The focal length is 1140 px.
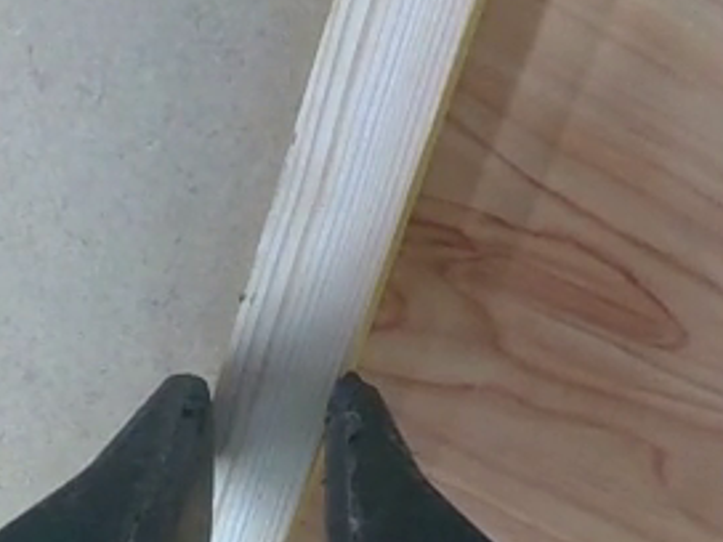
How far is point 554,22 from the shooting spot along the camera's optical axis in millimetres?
144

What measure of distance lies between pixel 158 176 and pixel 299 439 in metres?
0.040

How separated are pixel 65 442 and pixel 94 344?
1.7 cm

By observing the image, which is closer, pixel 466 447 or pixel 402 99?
pixel 402 99

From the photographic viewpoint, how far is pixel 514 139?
0.493 ft

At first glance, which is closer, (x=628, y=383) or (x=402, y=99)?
(x=402, y=99)

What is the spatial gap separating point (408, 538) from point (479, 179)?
72mm

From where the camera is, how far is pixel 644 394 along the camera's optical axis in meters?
0.158

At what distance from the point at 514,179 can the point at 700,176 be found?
0.077 feet

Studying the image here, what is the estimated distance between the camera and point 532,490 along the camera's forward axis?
166mm

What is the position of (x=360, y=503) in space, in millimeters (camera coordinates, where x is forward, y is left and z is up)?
(98, 0, -20)

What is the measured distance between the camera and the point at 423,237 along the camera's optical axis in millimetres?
157

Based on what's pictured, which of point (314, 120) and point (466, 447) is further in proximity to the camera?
point (466, 447)

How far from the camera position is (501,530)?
0.555 feet

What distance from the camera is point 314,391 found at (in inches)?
5.92

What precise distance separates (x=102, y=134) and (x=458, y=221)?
0.049m

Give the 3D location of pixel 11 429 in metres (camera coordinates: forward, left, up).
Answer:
(0.167, 0.052, -0.023)

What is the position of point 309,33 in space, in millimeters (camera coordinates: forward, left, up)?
(141, 7, 29)

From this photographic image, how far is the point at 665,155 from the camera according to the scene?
0.484 ft

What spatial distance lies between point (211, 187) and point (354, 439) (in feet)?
0.153

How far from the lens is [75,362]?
16.1cm
